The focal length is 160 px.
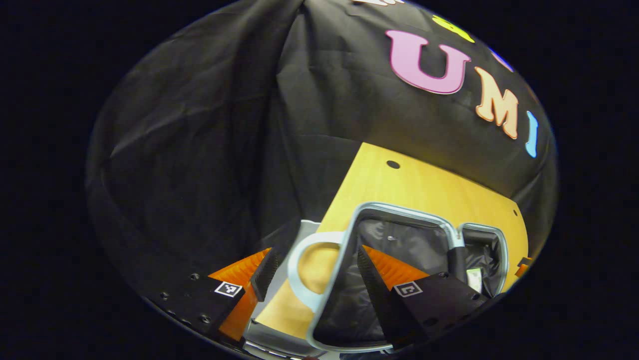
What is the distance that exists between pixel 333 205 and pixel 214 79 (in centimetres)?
47.2

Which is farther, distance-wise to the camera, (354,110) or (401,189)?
(354,110)

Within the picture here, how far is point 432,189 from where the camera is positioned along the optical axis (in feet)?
1.405

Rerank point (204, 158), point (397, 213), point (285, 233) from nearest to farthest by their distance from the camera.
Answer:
point (397, 213)
point (204, 158)
point (285, 233)

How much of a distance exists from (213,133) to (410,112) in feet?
2.160

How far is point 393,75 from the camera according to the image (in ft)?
1.335

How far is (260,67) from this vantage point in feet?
1.262

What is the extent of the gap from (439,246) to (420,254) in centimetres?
5.2

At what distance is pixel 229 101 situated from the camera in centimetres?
35.2

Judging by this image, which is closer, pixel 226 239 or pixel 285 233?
pixel 226 239

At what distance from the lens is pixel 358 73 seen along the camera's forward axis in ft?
1.487

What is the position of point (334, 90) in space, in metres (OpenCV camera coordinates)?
(0.060, -0.408, 0.530)

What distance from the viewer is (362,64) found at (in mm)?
423

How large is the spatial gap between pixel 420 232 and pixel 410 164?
1.236 ft

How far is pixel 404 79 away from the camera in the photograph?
0.397 meters

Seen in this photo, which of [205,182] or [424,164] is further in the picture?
[424,164]

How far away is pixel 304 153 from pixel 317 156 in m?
0.066

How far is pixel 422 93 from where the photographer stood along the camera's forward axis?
15.98 inches

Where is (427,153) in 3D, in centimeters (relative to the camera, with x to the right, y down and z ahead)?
(45.6, -13.6, 54.9)

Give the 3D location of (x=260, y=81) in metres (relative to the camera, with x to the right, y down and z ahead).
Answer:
(-0.206, -0.405, 0.433)

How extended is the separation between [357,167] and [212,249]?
595mm

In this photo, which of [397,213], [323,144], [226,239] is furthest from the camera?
[323,144]

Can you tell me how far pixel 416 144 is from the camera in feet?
1.798
